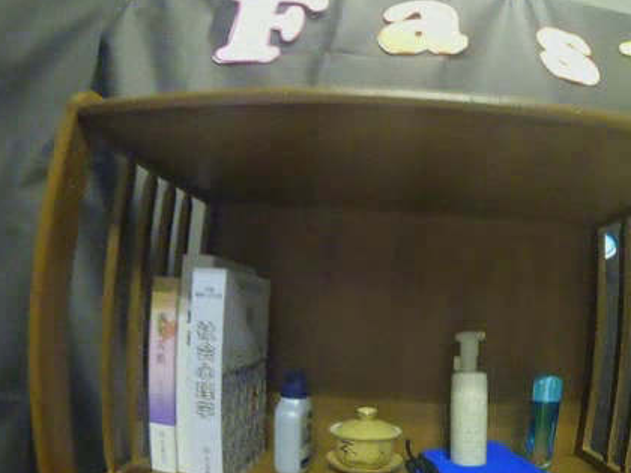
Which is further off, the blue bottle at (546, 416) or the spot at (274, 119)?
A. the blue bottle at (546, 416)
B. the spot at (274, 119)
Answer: A
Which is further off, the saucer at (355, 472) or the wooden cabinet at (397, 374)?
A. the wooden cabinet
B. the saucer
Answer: A
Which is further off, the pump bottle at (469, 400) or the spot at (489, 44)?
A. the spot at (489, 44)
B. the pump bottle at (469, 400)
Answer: A
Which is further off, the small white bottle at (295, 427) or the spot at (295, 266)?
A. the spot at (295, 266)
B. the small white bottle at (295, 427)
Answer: A
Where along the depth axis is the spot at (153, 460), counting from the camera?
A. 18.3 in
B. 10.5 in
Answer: A
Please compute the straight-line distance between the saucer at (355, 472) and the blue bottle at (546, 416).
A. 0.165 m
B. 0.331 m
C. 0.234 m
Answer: C
